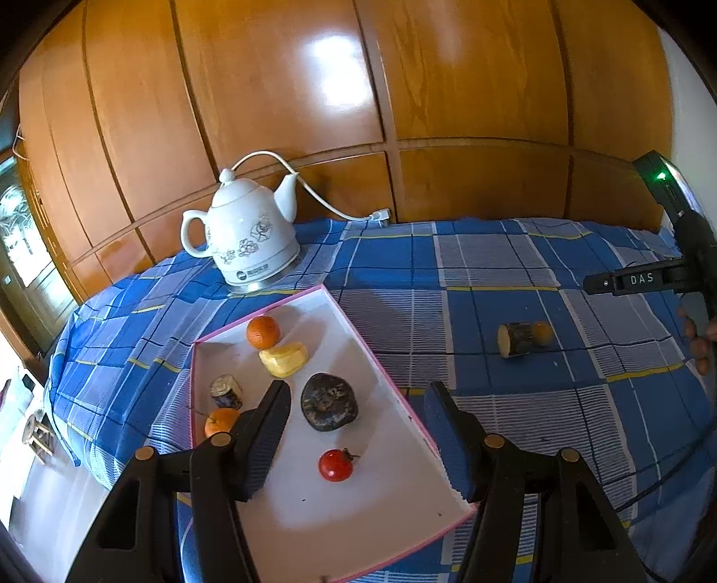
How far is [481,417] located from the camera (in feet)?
0.680

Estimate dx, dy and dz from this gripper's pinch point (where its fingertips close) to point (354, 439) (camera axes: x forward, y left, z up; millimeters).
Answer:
(81, 1, -70)

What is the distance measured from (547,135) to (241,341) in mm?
642

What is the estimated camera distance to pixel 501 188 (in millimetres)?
452

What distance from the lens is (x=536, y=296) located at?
11.97 inches

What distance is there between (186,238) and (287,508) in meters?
0.445

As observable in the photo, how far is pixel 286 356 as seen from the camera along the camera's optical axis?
266mm

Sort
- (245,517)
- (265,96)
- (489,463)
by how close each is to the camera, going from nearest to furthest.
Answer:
(489,463) < (245,517) < (265,96)

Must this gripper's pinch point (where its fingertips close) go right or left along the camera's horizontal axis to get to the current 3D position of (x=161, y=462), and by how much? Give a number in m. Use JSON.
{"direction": "left", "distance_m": 0.061}

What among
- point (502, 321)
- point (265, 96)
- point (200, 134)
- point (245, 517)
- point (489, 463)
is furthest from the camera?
point (200, 134)

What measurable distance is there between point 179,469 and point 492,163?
58.4 cm

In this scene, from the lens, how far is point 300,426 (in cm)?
23.0

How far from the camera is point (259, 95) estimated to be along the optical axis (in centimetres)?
38.5

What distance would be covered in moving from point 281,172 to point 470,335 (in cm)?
47.3

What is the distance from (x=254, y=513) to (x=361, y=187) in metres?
0.538

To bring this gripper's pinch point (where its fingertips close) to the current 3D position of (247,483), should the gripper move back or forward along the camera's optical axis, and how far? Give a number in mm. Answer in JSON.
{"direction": "back", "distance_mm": 69}

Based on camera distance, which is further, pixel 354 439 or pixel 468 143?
pixel 468 143

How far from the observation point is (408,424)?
0.690 feet

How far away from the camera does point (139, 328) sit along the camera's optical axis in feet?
1.430

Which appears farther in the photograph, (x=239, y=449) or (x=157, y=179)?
(x=157, y=179)

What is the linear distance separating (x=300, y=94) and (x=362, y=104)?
0.392ft

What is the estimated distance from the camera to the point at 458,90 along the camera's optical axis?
0.342m

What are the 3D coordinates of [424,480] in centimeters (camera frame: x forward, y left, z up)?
(17.4, -5.1, -12.5)

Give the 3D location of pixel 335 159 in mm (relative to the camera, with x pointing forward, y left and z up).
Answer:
(472, 40, 295)

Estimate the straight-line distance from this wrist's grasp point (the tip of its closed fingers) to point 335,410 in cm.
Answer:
9.3

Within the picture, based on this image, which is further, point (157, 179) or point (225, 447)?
point (157, 179)

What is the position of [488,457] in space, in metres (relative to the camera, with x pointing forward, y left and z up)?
(0.068, -0.040, -0.044)
